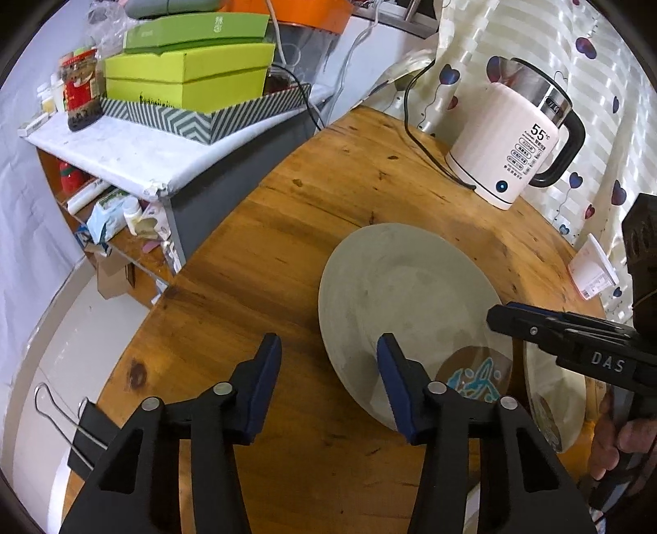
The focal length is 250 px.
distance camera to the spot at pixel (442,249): 7.2 inches
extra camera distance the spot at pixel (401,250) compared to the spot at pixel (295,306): 1.1 inches
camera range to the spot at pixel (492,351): 5.7 inches
